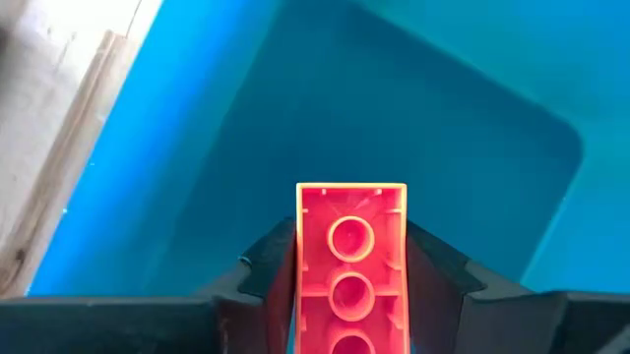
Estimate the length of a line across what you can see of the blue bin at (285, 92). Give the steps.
Physical size ≈ 23.3 cm
Opposite edges: (95, 147), (582, 147)
Size in the image = 582 − 95 = 487 px
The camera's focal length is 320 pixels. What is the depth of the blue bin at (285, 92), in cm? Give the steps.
Depth = focal length × physical size / size in the image = 320 × 23.3 / 487 = 15.3 cm
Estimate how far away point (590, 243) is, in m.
0.158
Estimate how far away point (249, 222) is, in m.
0.149
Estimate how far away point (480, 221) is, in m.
0.159
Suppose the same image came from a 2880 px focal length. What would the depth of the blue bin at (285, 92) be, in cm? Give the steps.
Depth = focal length × physical size / size in the image = 2880 × 23.3 / 487 = 137.8 cm
